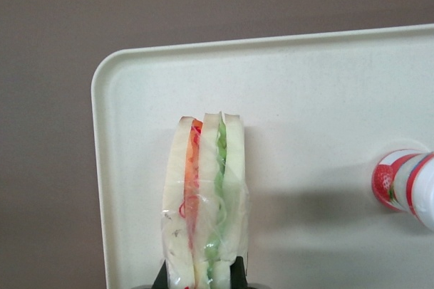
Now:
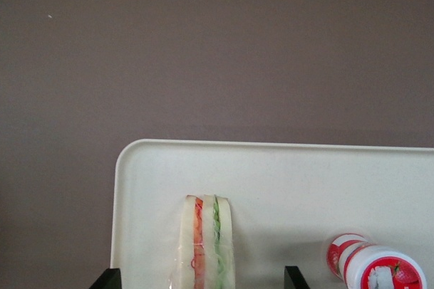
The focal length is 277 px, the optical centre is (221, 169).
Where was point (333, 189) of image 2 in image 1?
[378, 93]
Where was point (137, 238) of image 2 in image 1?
[130, 179]
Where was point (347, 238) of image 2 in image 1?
[401, 154]
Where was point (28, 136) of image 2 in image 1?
out of view
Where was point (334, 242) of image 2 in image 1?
[382, 161]
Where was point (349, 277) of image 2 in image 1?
[419, 197]
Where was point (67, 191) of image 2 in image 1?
[38, 130]
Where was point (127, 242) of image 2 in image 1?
[118, 186]
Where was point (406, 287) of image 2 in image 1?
out of view
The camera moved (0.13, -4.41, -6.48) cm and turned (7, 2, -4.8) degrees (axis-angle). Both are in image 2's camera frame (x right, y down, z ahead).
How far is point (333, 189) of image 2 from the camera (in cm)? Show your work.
Match in image 1: (378, 93)
Lens distortion: small
With the camera's turn undone = (378, 93) rotated by (-7, -2, 4.8) degrees = (366, 142)
Shift in y = 142 - 189 = -47 px
Pixels from centre = 142 - 169 = -27 px
Depth = (focal length · move down - pixels from centre · move ahead) / shift = (277 · (-4.41) - (-27) · (-6.48)) / (-47) = (-1221.57 - 174.96) / (-47) = -1396.53 / (-47) = 29.7 cm
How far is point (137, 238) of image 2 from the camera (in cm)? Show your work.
Match in image 1: (130, 179)
Lens distortion: small
With the camera's turn undone = (130, 179) rotated by (-7, -2, 4.8) degrees = (116, 205)
Shift in y = 205 - 238 = -33 px
Pixels from centre = 205 - 169 = 36 px
Depth = (focal length · move down - pixels from centre · move ahead) / shift = (277 · (-4.41) - 36 · (-6.48)) / (-33) = (-1221.57 - (-233.28)) / (-33) = -988.29 / (-33) = 29.9 cm
